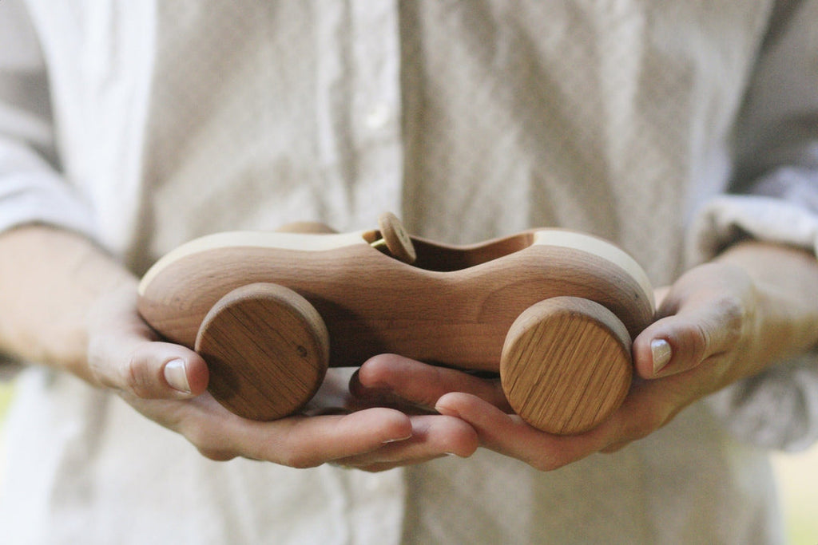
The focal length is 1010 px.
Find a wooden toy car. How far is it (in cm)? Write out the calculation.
Position in the image: (405, 312)
Opposite edges: (139, 304), (646, 325)
Span in the image = √((646 − 139)² + (325 − 304)²) = 507 px
True span ≈ 18.0 cm
Depth = focal length × true span ÷ span in the image = 1010 × 18.0 ÷ 507 = 35.9 cm
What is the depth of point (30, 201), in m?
0.436
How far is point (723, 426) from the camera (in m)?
0.467
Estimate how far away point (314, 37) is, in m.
0.427
